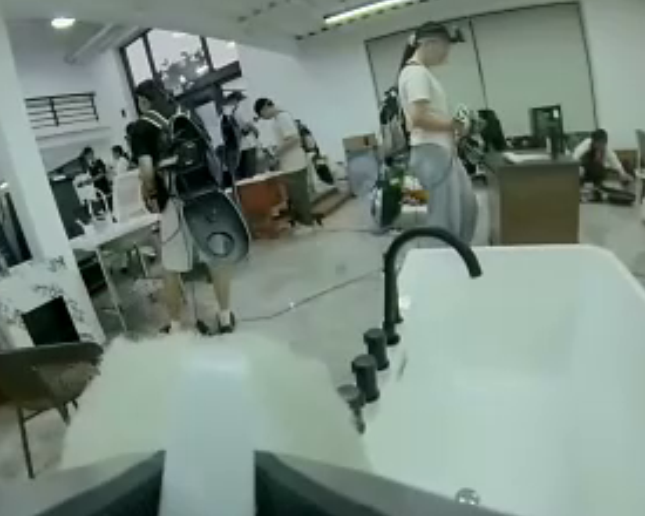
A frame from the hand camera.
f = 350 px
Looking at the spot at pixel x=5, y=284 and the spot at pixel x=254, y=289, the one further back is the spot at pixel x=254, y=289.
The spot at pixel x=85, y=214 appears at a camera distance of 2.35 metres.
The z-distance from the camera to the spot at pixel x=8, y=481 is 0.96 metres.
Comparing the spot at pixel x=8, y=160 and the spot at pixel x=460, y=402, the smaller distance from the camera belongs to the spot at pixel x=460, y=402.
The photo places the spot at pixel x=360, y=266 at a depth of 2.94 metres.
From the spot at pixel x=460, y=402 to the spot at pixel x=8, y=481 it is 1.89 metres.
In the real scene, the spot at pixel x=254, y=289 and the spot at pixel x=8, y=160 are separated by 2.05 metres, point to point.
